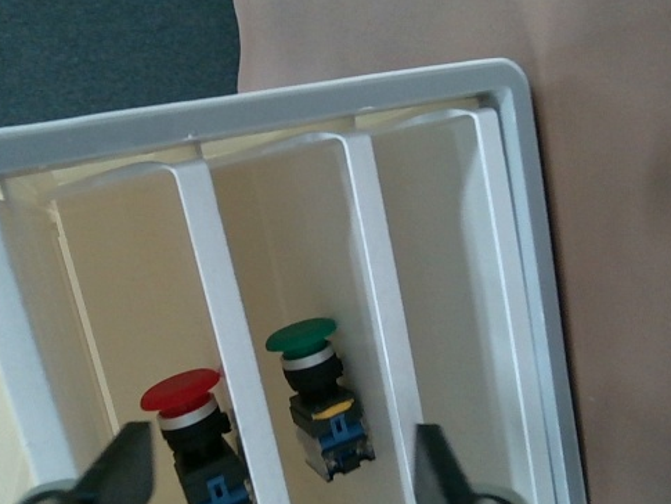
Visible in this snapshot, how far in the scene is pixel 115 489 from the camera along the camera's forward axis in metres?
0.124

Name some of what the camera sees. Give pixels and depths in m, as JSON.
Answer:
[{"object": "red-capped button", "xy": [184, 395], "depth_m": 0.255}, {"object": "white divided tray", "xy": [519, 197], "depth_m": 0.245}]

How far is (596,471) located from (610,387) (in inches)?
1.94

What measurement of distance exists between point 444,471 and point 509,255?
144 mm

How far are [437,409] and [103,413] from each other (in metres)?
0.190

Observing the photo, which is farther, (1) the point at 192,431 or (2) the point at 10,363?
(1) the point at 192,431

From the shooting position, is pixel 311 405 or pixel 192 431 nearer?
pixel 192 431

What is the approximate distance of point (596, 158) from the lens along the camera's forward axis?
0.731ft

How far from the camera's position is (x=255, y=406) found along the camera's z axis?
199 mm

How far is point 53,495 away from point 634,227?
216mm

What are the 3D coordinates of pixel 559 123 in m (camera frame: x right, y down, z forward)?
(0.097, -0.056, 0.236)

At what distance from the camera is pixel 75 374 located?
20.5 cm

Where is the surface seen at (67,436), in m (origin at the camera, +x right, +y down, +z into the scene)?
(-0.084, 0.058, 0.164)

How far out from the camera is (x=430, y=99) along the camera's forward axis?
0.221 metres

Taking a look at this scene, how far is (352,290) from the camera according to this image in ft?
0.806

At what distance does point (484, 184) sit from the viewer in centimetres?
24.6

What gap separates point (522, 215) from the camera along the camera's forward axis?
0.247m

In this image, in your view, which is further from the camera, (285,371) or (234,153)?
(285,371)
